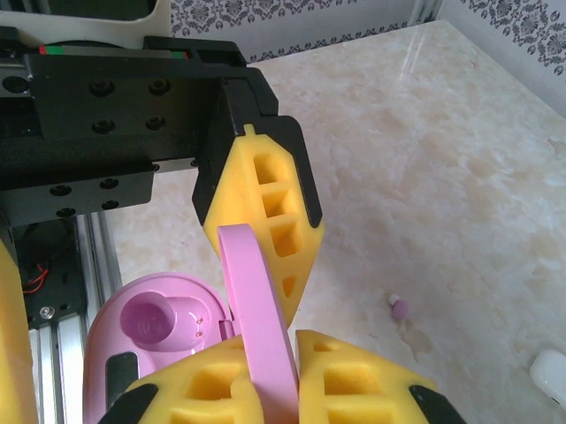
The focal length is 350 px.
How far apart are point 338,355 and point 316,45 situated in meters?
0.756

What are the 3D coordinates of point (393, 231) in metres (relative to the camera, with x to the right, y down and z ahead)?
(0.139, 0.020, 0.440)

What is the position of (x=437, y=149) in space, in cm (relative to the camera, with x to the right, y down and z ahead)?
(23.0, -9.9, 51.7)

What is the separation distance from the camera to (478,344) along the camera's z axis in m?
0.368

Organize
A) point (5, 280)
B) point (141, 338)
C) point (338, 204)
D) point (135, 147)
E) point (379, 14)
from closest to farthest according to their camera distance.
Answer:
point (5, 280)
point (141, 338)
point (135, 147)
point (338, 204)
point (379, 14)

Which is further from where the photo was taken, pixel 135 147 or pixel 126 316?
pixel 135 147

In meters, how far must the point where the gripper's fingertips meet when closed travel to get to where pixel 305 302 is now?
0.303

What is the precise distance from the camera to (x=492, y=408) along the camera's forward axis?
0.336 meters

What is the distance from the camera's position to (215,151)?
0.123m

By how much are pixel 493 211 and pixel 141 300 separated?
48.2cm

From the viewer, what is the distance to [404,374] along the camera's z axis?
6.7 centimetres

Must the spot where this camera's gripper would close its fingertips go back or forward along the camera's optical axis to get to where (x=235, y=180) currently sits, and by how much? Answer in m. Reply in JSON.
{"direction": "forward", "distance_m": 0.019}

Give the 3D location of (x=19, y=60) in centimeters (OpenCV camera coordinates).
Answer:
(-6.8, -4.0, 8.8)

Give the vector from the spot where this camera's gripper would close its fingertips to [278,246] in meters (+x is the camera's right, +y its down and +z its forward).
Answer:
(-0.002, -0.025, 0.022)

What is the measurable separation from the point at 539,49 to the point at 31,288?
0.812 metres

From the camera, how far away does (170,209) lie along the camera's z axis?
45.0 centimetres

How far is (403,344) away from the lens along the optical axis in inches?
14.44

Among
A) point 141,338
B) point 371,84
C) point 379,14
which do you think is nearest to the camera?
point 141,338

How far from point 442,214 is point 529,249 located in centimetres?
11.0

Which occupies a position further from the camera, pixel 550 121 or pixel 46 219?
pixel 550 121

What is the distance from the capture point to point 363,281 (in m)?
0.404

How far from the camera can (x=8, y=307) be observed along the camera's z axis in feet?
0.245

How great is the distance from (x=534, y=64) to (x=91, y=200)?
723 mm

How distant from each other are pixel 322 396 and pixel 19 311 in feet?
0.226

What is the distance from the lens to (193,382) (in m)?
0.066

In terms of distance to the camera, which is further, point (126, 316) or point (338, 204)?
point (338, 204)

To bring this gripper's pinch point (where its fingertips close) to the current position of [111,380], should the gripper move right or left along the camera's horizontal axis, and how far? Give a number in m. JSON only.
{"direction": "left", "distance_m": 0.045}
